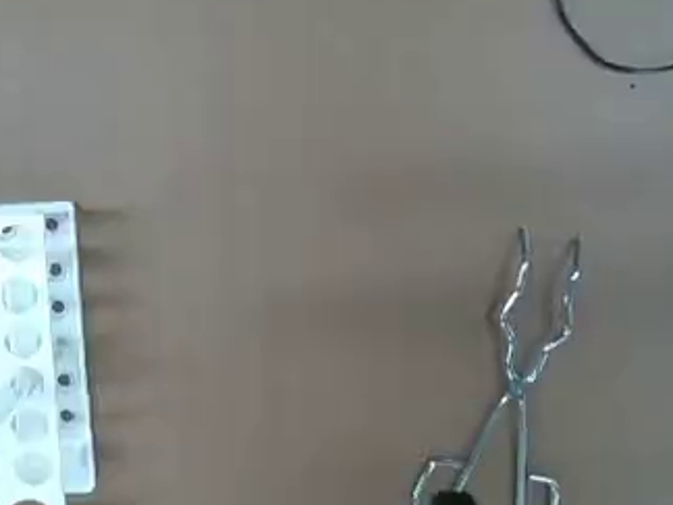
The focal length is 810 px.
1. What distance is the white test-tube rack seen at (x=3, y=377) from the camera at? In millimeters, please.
485 mm from the camera.
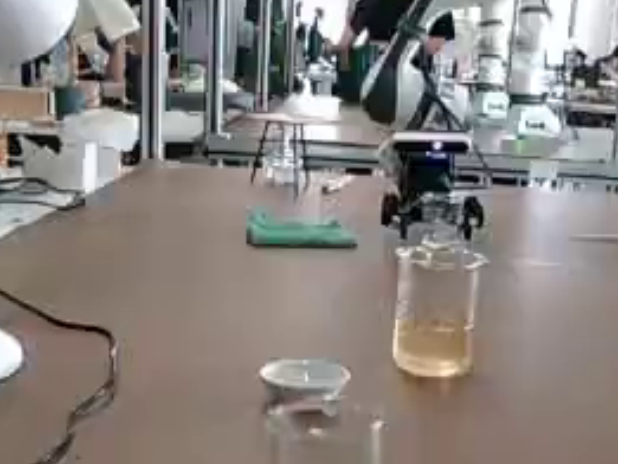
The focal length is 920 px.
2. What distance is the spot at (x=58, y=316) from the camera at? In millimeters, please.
891 mm from the camera.
